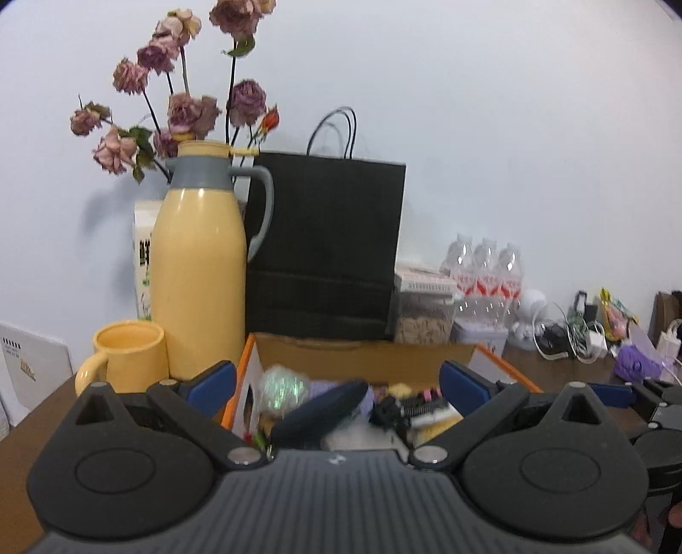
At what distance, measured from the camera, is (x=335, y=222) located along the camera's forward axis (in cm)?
50.6

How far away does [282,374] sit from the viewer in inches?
13.04

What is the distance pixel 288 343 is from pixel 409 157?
0.428 meters

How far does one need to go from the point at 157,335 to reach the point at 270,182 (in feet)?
0.799

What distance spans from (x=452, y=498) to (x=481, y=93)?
2.447ft

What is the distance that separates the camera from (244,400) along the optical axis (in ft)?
0.952

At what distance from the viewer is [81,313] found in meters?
0.614

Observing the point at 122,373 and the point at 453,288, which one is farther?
the point at 453,288

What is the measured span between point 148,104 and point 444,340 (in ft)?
2.453

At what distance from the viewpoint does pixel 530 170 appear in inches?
23.81

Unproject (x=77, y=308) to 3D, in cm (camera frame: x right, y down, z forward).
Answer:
(-67.0, 6.2, 61.0)

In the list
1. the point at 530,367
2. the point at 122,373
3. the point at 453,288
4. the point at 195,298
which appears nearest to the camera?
the point at 122,373

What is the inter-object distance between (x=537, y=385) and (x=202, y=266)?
0.575m

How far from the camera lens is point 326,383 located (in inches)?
16.72

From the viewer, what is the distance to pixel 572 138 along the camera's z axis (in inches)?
23.11

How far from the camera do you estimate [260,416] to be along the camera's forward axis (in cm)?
31.0

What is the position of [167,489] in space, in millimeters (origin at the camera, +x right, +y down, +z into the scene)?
(-32, 38, 44)

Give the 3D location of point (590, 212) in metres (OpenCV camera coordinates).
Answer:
(0.672, -0.190, 0.636)

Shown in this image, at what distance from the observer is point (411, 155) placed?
0.587 m

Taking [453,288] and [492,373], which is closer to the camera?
[492,373]

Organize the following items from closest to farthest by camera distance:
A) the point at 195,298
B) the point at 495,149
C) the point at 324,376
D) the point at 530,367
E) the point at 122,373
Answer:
the point at 122,373
the point at 195,298
the point at 324,376
the point at 530,367
the point at 495,149

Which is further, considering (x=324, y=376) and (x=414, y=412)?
(x=324, y=376)

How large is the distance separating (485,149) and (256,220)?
0.495 m
